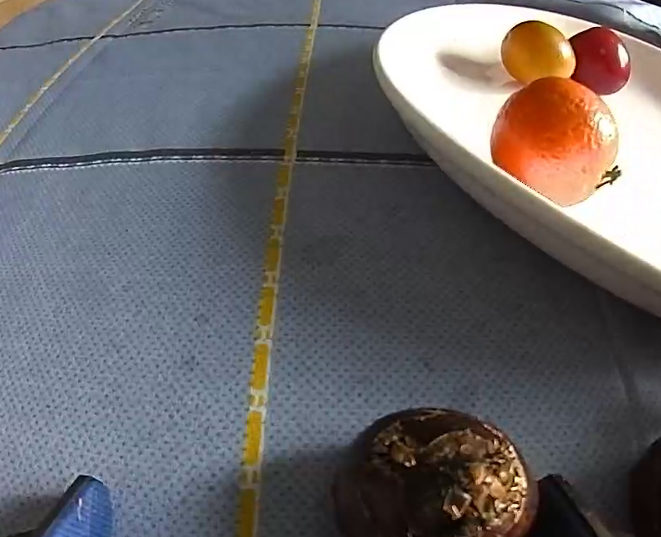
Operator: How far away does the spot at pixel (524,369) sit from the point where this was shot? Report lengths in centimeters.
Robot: The depth is 13.2 centimeters.
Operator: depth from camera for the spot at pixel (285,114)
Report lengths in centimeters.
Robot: Close to 22.1 centimeters.
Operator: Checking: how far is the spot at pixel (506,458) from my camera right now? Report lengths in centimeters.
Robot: Looks like 9.3 centimeters.
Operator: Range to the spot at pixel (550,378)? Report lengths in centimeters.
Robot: Its depth is about 12.9 centimeters.
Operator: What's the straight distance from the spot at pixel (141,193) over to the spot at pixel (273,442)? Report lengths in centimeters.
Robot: Roughly 11.4 centimeters in a straight line.
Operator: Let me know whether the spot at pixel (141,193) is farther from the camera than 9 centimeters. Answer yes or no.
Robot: Yes
